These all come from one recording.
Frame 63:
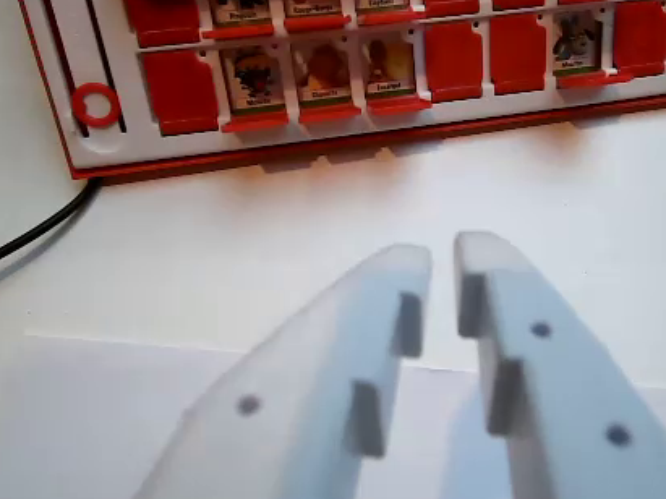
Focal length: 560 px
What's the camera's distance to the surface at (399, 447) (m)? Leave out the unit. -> 0.222
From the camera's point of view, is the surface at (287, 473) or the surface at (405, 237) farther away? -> surface at (405, 237)
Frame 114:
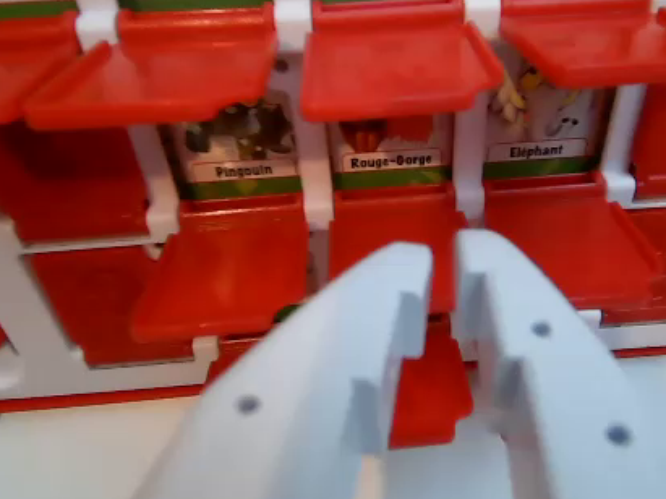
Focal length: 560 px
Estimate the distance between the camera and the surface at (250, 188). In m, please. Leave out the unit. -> 0.121
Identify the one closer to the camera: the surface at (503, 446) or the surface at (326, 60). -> surface at (326, 60)
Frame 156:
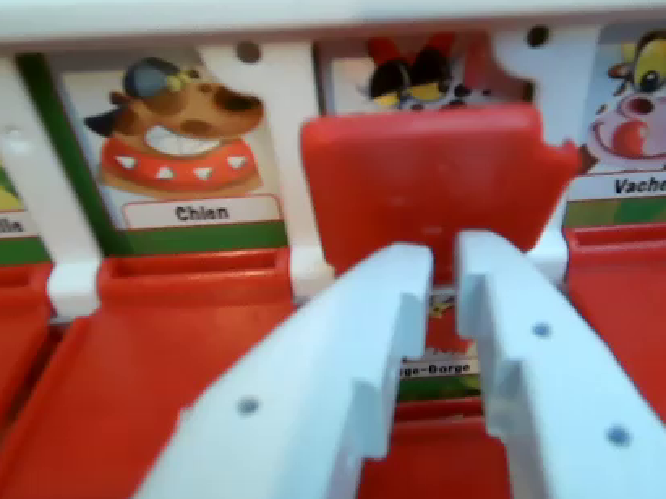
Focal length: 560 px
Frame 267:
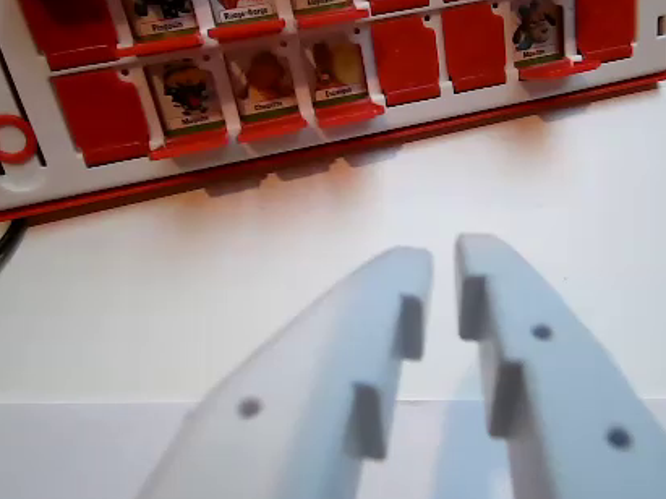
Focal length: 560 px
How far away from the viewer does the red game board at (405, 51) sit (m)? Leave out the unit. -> 0.233
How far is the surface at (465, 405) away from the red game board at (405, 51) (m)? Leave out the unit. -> 0.146
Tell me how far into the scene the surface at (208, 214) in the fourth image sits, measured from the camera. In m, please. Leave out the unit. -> 0.249
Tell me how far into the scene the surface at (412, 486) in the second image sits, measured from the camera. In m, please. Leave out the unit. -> 0.157
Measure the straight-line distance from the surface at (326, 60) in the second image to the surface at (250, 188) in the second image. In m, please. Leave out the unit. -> 0.048
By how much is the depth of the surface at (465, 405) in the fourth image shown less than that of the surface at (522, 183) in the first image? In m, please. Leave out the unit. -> 0.051
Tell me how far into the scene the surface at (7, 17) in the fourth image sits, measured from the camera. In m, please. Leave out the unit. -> 0.213
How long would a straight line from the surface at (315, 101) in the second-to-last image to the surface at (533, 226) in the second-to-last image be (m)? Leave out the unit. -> 0.033
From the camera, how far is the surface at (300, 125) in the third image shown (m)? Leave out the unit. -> 0.066
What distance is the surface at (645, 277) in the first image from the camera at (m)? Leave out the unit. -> 0.240
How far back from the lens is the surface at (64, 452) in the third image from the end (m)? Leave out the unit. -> 0.165
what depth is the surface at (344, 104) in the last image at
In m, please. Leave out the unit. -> 0.241
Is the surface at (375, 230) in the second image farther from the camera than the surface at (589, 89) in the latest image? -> nope
